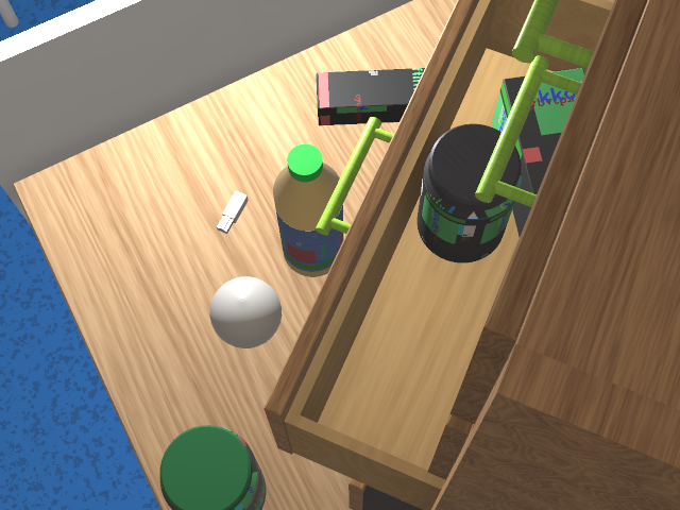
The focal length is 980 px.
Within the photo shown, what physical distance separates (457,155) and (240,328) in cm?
29.7

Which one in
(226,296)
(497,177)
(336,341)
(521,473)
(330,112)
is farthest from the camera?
(330,112)

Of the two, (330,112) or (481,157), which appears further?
(330,112)

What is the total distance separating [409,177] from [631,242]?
1.347 feet

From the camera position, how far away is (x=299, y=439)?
0.697 metres

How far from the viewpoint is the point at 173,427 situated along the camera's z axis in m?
0.940

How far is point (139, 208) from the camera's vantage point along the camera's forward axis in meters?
1.030

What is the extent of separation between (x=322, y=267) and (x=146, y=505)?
958 mm

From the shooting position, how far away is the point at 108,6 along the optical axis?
2.941 feet

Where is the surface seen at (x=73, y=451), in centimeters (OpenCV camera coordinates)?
(-48.9, 36.0, 180.2)

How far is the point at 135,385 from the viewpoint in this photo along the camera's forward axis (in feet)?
3.139

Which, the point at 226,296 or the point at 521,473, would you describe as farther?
the point at 226,296

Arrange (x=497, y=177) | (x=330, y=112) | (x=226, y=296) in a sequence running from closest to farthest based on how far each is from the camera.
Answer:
(x=497, y=177) → (x=226, y=296) → (x=330, y=112)

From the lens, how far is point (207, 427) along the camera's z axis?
819 mm

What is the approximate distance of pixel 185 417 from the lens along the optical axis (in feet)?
3.097

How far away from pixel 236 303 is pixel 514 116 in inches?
15.26

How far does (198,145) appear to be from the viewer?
41.65 inches

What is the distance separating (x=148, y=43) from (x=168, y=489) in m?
0.430

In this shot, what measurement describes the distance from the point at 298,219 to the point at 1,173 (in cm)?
35.0

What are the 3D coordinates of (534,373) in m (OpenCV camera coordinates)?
(0.062, 0.038, 0.312)

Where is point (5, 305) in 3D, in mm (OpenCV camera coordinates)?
(-652, 98, 1913)

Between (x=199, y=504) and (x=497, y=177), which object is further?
(x=199, y=504)

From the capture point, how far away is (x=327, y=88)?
3.411 ft
